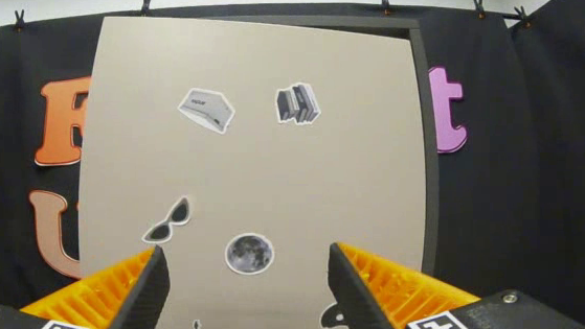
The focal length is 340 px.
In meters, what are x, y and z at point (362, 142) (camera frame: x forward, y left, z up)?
(0.335, -0.070, 0.023)

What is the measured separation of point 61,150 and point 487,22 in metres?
1.371

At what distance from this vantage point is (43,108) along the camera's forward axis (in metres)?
0.807

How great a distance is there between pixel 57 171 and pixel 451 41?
3.998 feet

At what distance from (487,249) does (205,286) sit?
823mm

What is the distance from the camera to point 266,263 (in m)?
0.295

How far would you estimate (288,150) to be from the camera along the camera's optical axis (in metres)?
0.313

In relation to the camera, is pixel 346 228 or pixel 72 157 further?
pixel 72 157

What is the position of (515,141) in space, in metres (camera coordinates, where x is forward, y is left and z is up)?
(0.834, -0.641, 0.041)

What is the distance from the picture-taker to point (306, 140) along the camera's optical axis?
319mm

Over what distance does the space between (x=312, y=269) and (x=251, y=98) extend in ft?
0.628

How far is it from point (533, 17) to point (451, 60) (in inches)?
15.17

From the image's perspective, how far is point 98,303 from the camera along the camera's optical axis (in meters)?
0.096

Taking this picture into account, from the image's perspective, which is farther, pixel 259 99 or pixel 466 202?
pixel 466 202

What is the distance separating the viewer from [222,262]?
28.5cm

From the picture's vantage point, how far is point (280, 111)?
1.040 feet

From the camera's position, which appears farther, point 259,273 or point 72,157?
point 72,157

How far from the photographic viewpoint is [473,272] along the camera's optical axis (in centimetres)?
80.6

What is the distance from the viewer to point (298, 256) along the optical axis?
30.3 cm

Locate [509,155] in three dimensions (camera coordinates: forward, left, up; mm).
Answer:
(833, -613, 0)

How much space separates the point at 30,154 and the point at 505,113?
1.389 m
